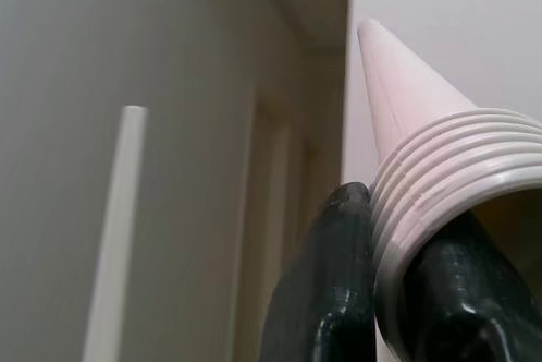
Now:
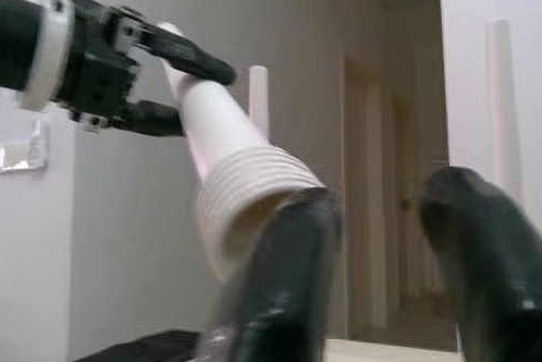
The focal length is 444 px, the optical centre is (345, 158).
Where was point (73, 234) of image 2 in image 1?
out of view
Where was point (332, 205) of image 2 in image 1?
on the gripper
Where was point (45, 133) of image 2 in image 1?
out of view
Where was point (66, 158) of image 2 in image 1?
out of view
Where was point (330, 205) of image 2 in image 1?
on the gripper
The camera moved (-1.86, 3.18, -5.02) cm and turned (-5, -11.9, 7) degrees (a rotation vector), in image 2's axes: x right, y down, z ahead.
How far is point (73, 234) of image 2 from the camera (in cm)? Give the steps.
Same point in image 1: out of view, so can't triangulate
Depth ≈ 92.8 cm
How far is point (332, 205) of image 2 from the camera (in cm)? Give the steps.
Same point in image 1: it moves with the camera, so can't triangulate
Depth ≈ 9.1 cm
